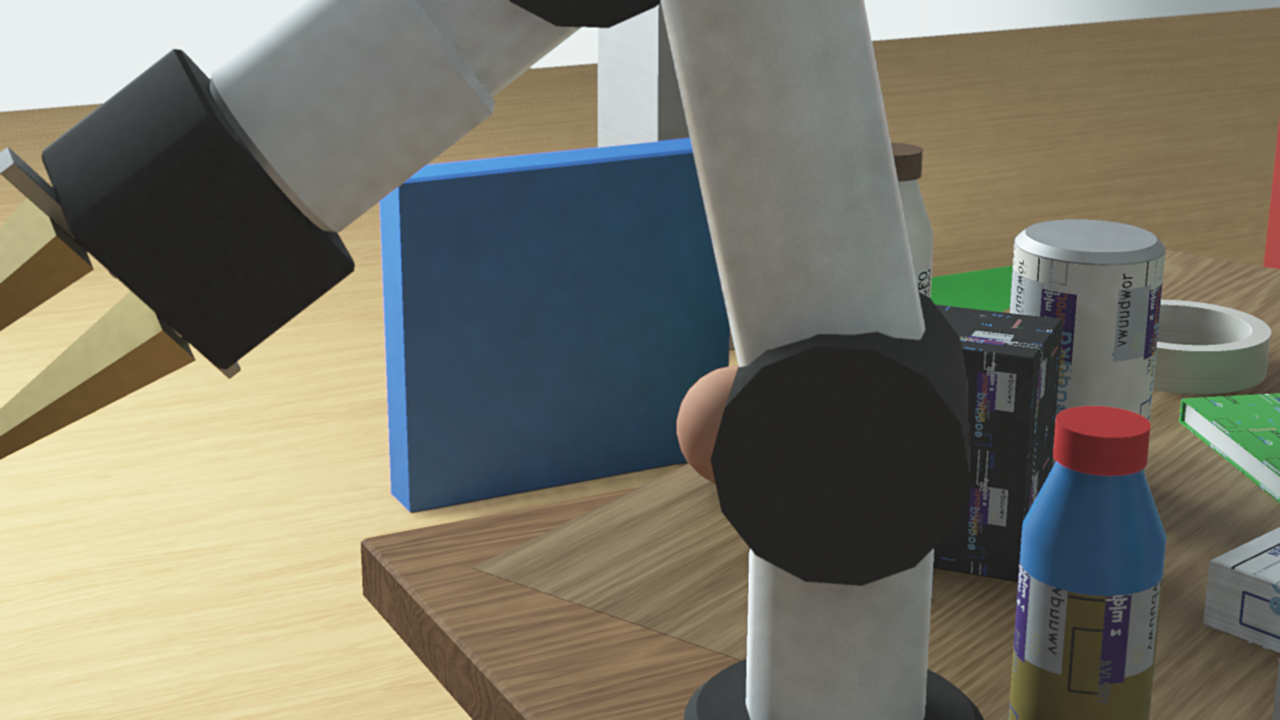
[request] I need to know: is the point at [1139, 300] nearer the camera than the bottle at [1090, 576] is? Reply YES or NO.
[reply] NO
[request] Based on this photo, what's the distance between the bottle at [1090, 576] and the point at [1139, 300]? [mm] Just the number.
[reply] 261
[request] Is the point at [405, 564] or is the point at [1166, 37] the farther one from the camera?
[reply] point at [1166, 37]
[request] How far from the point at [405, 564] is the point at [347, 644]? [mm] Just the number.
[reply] 1345
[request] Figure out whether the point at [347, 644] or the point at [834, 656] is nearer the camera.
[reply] point at [834, 656]
